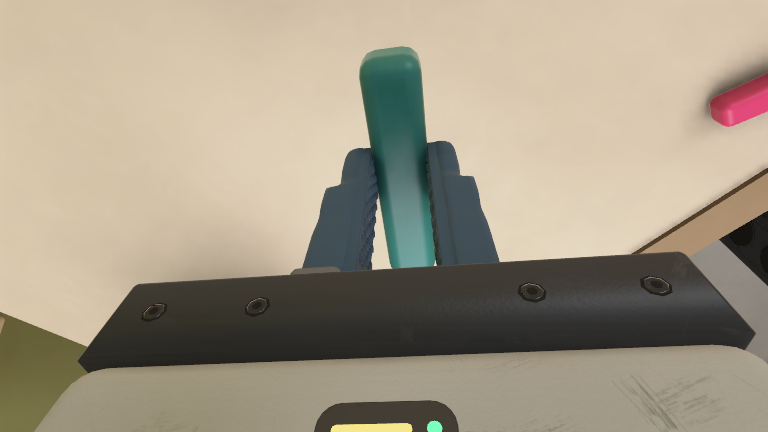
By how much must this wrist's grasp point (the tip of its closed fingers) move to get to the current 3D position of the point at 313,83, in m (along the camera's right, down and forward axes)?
(-0.063, -0.084, 0.148)

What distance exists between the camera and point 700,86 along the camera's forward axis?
0.301m

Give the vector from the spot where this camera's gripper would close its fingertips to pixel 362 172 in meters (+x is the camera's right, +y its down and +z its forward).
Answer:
(-0.015, 0.005, -0.021)

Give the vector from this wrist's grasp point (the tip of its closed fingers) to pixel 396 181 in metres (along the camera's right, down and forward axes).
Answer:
(-0.002, 0.007, -0.006)

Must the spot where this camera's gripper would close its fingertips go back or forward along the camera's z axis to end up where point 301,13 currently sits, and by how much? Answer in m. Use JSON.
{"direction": "forward", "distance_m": 0.119}

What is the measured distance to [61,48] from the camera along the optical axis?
0.990 feet

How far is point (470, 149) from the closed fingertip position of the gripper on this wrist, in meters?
0.191

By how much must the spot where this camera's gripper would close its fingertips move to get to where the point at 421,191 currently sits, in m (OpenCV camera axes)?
(0.008, 0.011, -0.003)

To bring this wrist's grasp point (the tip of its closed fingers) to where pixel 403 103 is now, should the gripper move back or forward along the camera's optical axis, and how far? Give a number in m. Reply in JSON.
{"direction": "back", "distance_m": 0.025}

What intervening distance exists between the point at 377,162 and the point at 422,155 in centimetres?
1.8

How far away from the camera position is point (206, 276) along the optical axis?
1.436 ft

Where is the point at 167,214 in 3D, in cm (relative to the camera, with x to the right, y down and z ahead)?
(-21.4, -0.1, 39.0)

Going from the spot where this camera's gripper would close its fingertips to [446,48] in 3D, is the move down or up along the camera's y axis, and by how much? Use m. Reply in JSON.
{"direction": "up", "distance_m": 0.103}

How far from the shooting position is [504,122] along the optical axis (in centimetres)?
32.3

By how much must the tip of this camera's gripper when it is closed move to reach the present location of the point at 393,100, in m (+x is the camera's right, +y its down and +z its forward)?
(-0.004, -0.020, -0.025)

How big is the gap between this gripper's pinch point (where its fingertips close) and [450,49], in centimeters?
17.1

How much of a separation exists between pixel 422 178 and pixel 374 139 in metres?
0.025

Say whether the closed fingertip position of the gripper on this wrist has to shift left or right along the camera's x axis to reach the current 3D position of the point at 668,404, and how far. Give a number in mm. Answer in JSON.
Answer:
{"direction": "right", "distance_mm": 30}

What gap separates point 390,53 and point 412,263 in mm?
91

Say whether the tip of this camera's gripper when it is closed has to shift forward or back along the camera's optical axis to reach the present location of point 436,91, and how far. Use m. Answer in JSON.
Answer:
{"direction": "forward", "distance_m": 0.148}
